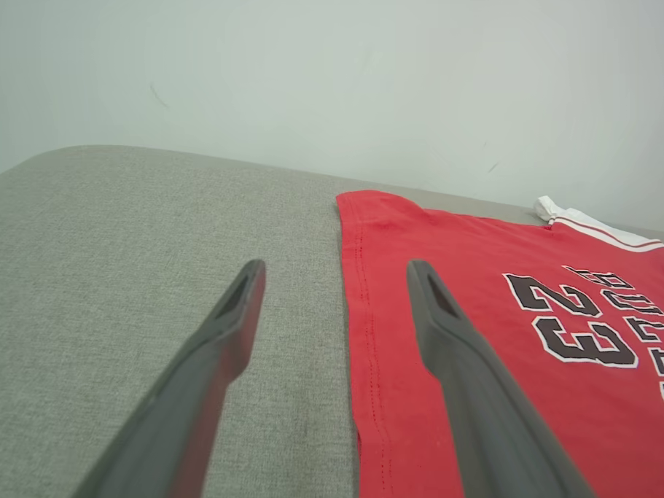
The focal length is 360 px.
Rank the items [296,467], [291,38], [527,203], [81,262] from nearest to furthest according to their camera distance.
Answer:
[296,467]
[81,262]
[291,38]
[527,203]

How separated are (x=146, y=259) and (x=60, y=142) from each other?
1.534 ft

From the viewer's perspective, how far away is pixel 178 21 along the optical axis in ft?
1.54

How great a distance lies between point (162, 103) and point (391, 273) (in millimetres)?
466

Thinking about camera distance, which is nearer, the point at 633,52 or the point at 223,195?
the point at 223,195

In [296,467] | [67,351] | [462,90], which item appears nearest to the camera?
[296,467]

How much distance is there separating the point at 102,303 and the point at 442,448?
211mm

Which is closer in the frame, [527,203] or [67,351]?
[67,351]

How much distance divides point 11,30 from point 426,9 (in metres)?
0.58

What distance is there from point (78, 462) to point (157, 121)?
20.22 inches

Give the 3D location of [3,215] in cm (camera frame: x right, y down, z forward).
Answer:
(-26.5, -2.7, 27.4)

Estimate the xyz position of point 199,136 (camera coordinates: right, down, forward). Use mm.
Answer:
(-214, -180, 560)

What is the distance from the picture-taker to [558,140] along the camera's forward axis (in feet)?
1.92

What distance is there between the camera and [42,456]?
15.4 centimetres

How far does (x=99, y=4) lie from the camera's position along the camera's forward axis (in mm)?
450

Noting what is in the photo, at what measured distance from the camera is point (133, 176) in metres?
0.34

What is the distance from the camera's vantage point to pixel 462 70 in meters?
0.52

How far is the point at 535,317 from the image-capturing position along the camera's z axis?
0.27 m

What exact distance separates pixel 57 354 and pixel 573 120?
71.6 cm

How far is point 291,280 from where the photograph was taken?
255 mm

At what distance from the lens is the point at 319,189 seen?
1.268ft

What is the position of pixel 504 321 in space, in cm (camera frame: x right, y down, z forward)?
(12.2, 5.2, 25.5)
